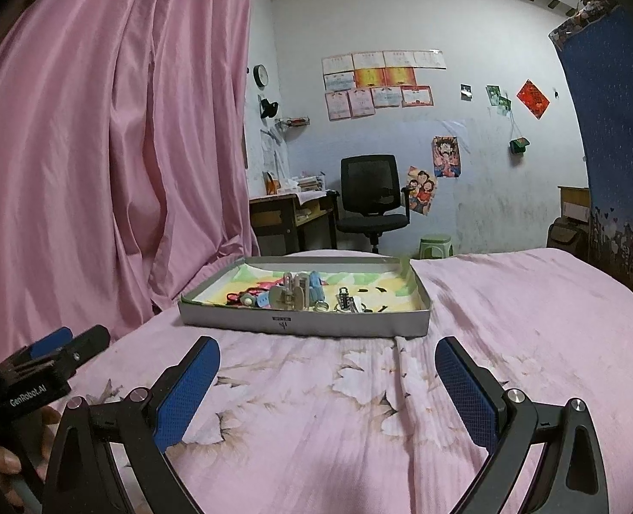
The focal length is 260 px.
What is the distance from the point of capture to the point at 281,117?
2161 mm

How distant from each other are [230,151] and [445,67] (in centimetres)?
211.6

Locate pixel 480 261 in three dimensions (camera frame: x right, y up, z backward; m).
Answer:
(0.401, -0.009, -0.555)

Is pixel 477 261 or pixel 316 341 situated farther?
pixel 477 261

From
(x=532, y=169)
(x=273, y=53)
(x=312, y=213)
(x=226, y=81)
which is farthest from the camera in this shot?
(x=273, y=53)

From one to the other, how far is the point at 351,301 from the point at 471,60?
2.685m

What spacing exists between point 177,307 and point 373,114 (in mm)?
2212

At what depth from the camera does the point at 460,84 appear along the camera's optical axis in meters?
1.739

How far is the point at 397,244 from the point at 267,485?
2.272 m

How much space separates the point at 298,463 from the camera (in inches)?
5.02

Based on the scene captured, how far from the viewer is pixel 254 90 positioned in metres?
1.650

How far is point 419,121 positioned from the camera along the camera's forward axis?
1941 millimetres

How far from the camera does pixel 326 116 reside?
2.114 metres

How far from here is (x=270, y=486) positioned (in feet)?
0.353

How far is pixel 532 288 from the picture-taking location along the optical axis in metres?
0.356

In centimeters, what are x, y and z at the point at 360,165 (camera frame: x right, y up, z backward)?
(34.8, 73.7, -200.6)

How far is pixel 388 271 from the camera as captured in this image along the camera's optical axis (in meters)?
0.516

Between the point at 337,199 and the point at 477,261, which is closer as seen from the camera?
the point at 477,261

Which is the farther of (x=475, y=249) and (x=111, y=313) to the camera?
(x=475, y=249)

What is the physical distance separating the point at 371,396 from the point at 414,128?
2297 millimetres

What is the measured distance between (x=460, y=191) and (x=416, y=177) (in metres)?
0.410

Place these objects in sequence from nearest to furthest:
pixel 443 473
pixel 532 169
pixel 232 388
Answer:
pixel 443 473 < pixel 232 388 < pixel 532 169

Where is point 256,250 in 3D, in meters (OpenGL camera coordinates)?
(-0.285, 0.033, -1.235)
